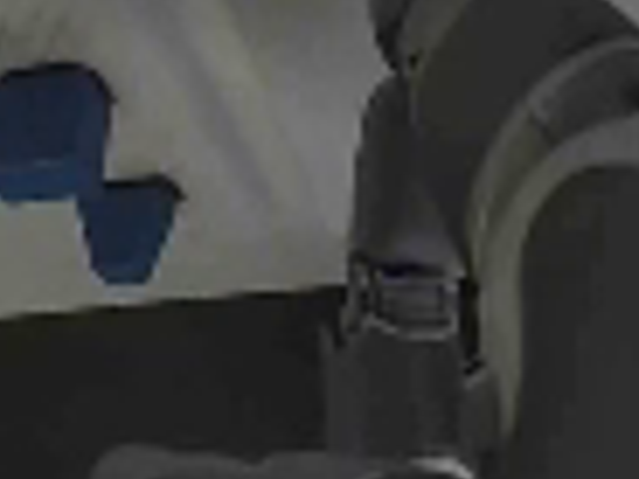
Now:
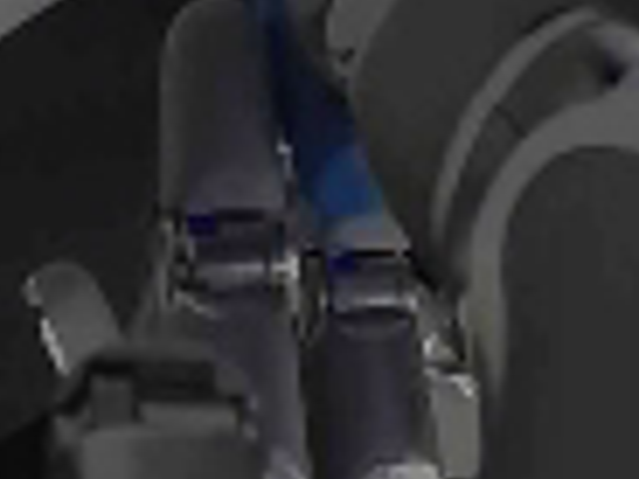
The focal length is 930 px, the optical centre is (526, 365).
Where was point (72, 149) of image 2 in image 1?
[298, 391]
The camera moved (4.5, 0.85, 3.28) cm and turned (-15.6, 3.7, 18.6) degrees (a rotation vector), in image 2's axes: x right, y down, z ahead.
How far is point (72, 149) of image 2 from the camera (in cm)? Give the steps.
Match in image 1: (298, 391)
Lens distortion: too large to triangulate
Estimated depth: about 30.9 cm
